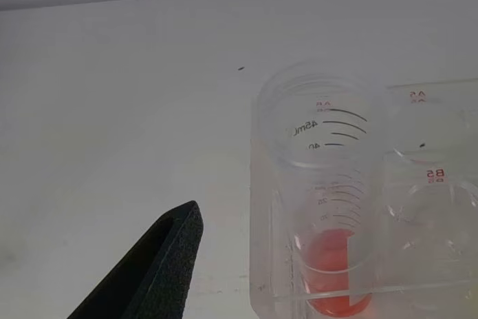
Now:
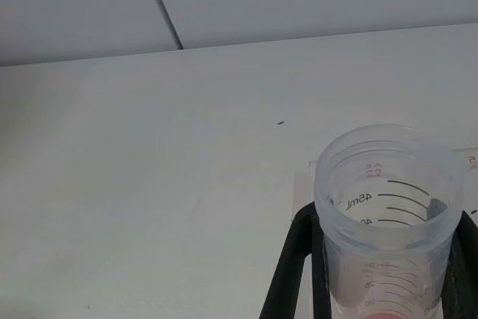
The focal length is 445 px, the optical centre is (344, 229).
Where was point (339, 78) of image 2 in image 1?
[289, 23]
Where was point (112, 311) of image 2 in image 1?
[86, 245]
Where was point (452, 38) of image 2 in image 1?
out of view
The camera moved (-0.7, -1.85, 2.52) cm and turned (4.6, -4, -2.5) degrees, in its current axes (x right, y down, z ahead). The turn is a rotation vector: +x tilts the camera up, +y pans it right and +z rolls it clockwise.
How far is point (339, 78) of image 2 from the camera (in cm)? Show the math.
In image 1: (289, 23)
Lens distortion: small
With the camera's turn undone = (289, 23) rotated by (-4.6, 4, 2.5) degrees = (330, 64)
Disparity in y = 64 − 78 = -14 px
Pixels from centre = 64 − 229 = -165 px
Depth = (focal length × move down − pixels from centre × move ahead) / disparity = (445 × (-1.85) − (-165) × 2.52) / (-14) = (-823.25 − (-415.8)) / (-14) = -407.45 / (-14) = 29.1 cm
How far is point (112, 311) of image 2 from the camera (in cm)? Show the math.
In image 1: (86, 245)
Lens distortion: small
With the camera's turn undone = (86, 245) rotated by (-4.6, 4, 2.5) degrees = (124, 269)
Disparity in y = 269 − 311 = -42 px
Pixels from centre = 269 − 229 = 40 px
Depth = (focal length × move down − pixels from centre × move ahead) / disparity = (445 × (-1.85) − 40 × 2.52) / (-42) = (-823.25 − 100.8) / (-42) = -924.05 / (-42) = 22.0 cm
